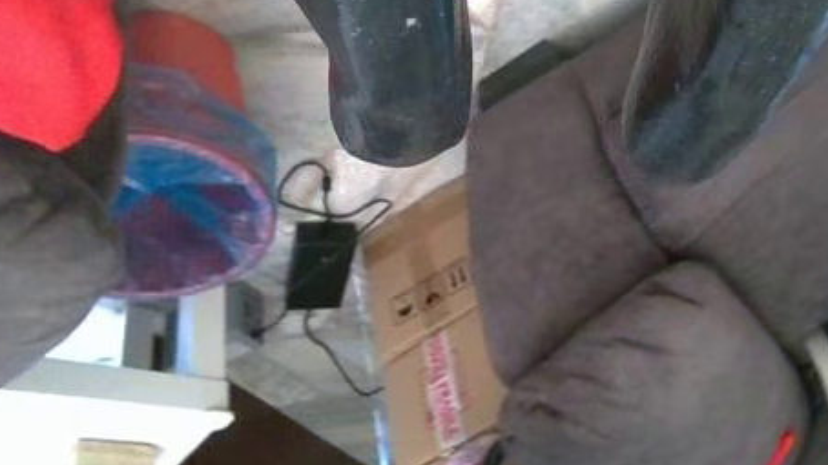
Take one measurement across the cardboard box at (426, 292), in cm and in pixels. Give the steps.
True size ≈ 39.8 cm
Edges: (412, 207), (453, 451)
Size in pixels = √((453 − 412)² + (451 − 207)²) = 247 px
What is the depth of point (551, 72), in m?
0.959
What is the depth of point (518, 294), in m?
0.815
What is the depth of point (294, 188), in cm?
113.8
